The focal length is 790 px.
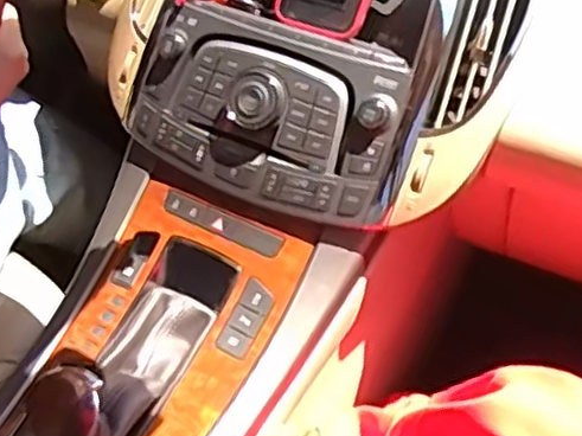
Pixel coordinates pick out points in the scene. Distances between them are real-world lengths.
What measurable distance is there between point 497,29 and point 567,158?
0.118 meters

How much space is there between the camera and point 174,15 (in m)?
0.732

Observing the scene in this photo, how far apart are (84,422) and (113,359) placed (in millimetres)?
140

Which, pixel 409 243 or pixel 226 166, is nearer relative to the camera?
pixel 226 166

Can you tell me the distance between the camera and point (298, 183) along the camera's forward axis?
0.684 metres

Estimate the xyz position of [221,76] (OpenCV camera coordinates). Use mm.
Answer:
(-64, -128, 708)

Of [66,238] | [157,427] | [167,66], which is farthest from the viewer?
[66,238]

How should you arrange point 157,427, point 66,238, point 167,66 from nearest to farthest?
point 157,427 → point 167,66 → point 66,238

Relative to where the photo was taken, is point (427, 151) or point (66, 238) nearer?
point (427, 151)

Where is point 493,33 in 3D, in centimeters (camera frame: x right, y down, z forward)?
(16.0, -14.9, 65.8)

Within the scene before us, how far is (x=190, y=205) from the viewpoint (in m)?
0.730

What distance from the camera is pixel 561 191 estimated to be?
0.691 metres

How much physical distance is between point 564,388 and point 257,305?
0.856ft

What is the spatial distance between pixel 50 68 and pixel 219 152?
29.7 cm

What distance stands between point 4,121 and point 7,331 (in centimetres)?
23.0

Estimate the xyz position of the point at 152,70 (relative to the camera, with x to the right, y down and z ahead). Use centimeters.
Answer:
(-13.2, -14.0, 73.6)

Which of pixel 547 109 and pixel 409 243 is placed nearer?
pixel 547 109

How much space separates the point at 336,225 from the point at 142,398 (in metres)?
0.214

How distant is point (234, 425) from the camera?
653mm

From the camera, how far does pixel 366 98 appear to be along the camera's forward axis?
0.659 meters

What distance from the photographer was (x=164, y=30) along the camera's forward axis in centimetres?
73.2

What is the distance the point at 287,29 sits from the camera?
690 mm

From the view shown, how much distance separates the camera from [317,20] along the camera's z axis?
0.692 meters
